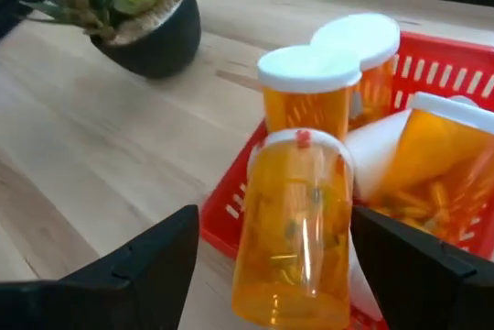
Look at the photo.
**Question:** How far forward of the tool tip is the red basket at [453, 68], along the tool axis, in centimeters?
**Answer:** 7.8

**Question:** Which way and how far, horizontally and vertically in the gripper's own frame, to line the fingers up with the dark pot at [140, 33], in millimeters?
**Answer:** 101 left, 71 up

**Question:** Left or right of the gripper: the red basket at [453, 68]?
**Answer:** right

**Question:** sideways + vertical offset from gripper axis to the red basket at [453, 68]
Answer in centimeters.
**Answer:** 10.3 right, 4.8 up

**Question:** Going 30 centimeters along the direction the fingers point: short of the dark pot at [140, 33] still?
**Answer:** No

